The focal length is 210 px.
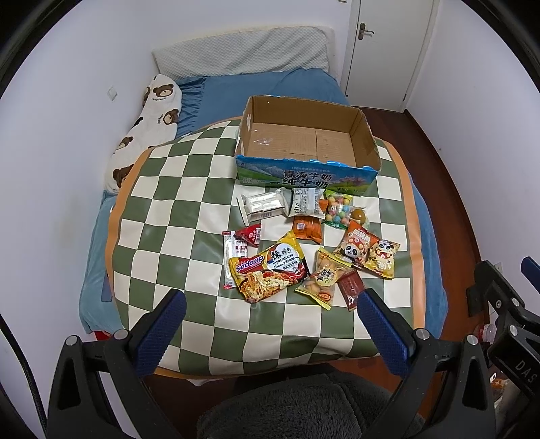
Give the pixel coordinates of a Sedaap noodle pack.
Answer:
(270, 274)

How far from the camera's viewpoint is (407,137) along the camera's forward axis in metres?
1.663

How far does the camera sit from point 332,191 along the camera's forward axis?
0.439 metres

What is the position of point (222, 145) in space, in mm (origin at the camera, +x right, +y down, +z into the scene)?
(-125, -213, 486)

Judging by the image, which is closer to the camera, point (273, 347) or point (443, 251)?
point (273, 347)

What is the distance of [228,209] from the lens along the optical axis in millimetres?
434

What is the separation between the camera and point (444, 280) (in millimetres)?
1090

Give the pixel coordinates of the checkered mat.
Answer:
[176,189]

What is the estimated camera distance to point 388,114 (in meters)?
1.821

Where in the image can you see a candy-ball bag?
(339, 211)

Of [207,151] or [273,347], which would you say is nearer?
[273,347]

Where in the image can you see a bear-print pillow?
[149, 128]

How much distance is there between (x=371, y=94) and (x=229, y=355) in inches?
92.40

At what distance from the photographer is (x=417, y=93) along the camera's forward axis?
4.605 feet

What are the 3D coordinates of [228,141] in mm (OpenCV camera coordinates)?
(-111, -224, 490)

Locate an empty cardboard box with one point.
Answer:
[365,135]

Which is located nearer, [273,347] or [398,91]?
[273,347]

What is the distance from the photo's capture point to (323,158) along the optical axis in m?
0.487

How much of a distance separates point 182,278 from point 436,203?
6.159 feet

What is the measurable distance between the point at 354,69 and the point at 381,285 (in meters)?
1.954

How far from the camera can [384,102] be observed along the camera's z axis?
66.41 inches

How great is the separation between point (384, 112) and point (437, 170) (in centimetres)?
88.8

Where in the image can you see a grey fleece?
[297,405]
